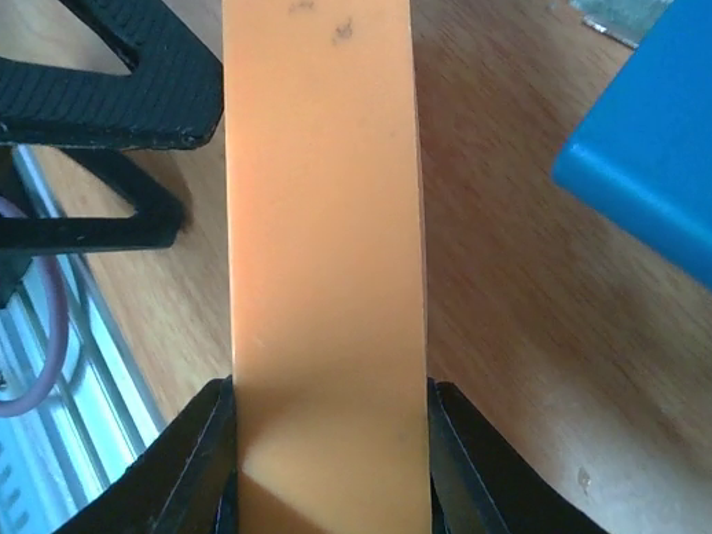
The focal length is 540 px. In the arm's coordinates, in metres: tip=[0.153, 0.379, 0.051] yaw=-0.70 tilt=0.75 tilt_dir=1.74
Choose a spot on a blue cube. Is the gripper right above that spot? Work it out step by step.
Blue cube: at (687, 152)
Where the gripper would land: (330, 407)
Offset right in the picture ≈ 0.054 m
Offset up in the picture ≈ 0.040 m
Picture right, in the arm's axes = (cos(yaw), sin(yaw)) = (cos(-0.70), sin(-0.70)) = (0.765, -0.644)
Picture up, in the arm's axes = (-sin(yaw), cos(yaw)) = (0.644, 0.765)
Move = offset right × picture right + offset up × picture up = 0.054 × (0.765, -0.644) + 0.040 × (0.644, 0.765) = (0.067, -0.004) m
Target = tip + move = (0.153, 0.379) + (0.067, -0.004) = (0.220, 0.375) m
Length of the move = √(0.067² + (-0.004)²) = 0.067 m
Lined up (within 0.02 m)? 0.067 ≥ 0.02, so no
